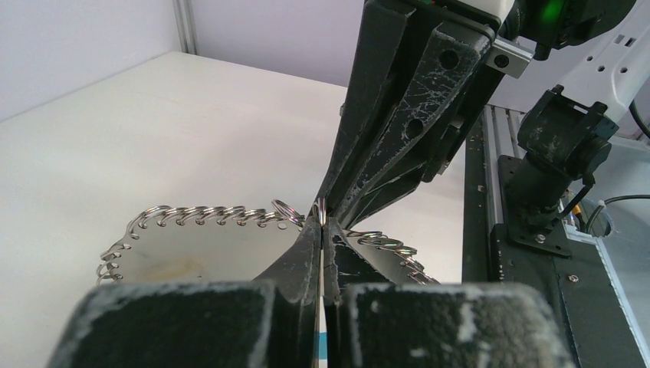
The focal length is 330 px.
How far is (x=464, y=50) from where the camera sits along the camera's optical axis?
5.05 inches

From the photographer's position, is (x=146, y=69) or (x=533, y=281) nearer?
(x=533, y=281)

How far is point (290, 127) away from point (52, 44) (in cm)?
41.6

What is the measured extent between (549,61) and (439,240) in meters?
0.469

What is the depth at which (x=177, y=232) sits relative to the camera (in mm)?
158

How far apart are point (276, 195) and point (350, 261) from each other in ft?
1.132

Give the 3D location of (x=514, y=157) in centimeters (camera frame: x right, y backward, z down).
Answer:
(30.1, -52.9, -4.7)

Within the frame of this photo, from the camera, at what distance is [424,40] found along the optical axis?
139mm

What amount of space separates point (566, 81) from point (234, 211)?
40.8cm

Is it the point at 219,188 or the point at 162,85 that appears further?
the point at 162,85

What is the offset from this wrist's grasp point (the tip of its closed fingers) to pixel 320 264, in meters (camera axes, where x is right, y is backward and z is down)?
(0.000, 0.053, 0.005)

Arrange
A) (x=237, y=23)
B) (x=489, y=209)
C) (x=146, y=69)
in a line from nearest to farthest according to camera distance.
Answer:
(x=489, y=209) < (x=146, y=69) < (x=237, y=23)

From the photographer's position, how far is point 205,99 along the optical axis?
0.619 m

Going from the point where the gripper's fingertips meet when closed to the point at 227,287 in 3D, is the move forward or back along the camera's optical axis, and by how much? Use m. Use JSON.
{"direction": "back", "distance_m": 0.115}

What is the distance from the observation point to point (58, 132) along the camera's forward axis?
49.2cm

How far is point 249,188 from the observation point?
43.7 centimetres

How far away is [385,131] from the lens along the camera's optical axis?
6.15 inches

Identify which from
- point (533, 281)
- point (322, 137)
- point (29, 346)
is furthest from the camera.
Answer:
point (322, 137)

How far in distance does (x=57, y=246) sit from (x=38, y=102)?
1.155ft

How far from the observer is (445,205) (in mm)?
443

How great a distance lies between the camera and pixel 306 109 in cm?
62.2

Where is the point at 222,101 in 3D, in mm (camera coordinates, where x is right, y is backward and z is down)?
(-197, -619, -160)

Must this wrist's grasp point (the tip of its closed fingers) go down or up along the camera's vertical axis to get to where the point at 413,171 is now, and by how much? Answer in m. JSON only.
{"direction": "up", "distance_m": 0.026}

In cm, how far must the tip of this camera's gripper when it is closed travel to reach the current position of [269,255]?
3.4

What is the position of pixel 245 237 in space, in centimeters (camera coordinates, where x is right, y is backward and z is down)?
(-3.9, -15.7, 2.4)

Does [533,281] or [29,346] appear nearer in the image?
[29,346]

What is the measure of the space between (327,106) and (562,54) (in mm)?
444
